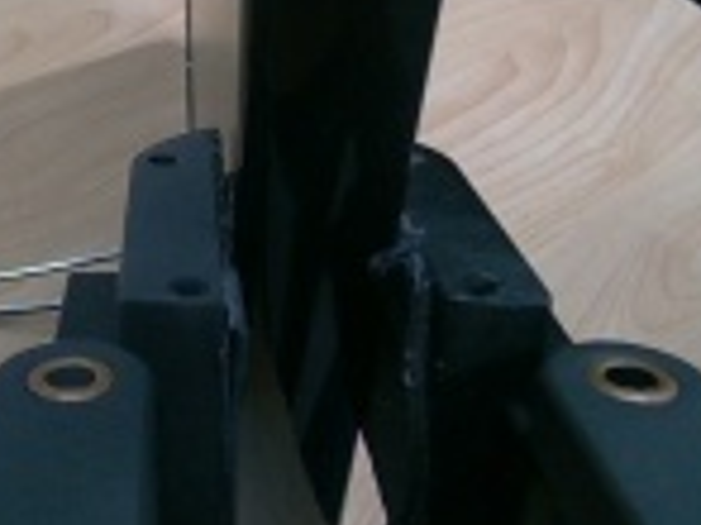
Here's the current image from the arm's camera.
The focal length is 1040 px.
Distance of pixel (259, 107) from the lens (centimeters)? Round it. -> Along the camera's viewing axis, pixel (259, 107) is 8 cm out.
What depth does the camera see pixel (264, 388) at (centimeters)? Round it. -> The distance from the camera to pixel (264, 388) is 10 cm.
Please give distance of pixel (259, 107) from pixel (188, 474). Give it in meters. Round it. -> The segment joining pixel (259, 107) and pixel (188, 474) has a length of 0.03 m.
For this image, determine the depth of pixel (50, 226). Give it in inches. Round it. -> Seen from the camera, pixel (50, 226) lies at a depth of 12 in.
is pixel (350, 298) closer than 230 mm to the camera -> yep
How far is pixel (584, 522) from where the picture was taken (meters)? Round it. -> In this image, the depth of pixel (584, 522) is roughly 0.07 m.
